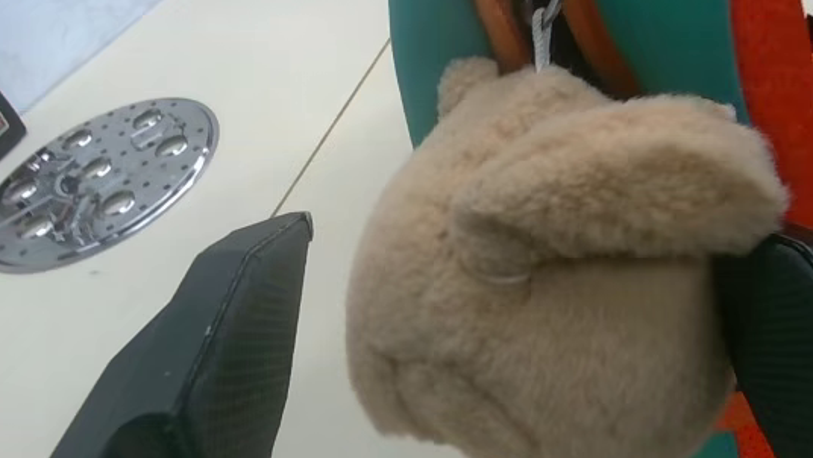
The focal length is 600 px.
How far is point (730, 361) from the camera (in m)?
0.083
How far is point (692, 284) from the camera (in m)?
0.080
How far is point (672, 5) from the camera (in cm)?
9.3
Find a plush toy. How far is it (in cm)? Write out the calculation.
Pixel: (555, 307)
Opposite edges: (366, 229), (721, 333)
Apparent size = sqrt((721 - 366)^2 + (333 - 229)^2) = 370 px
Real size: about 5.3 cm
Depth = focal length * real size / apparent size = 600 * 5.3 / 370 = 8.6 cm
